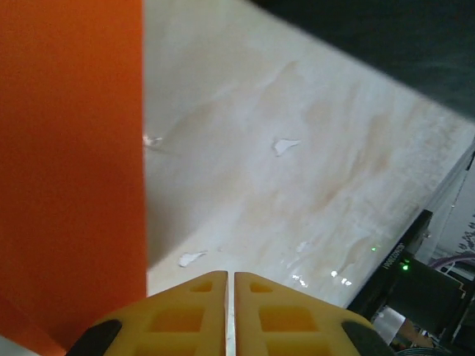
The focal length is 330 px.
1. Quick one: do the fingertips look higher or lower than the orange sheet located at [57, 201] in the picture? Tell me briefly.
In the picture, the fingertips appear lower than the orange sheet located at [57, 201].
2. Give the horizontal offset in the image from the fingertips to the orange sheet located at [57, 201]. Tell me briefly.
36 mm to the left or so.
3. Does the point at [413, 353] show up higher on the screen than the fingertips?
No.
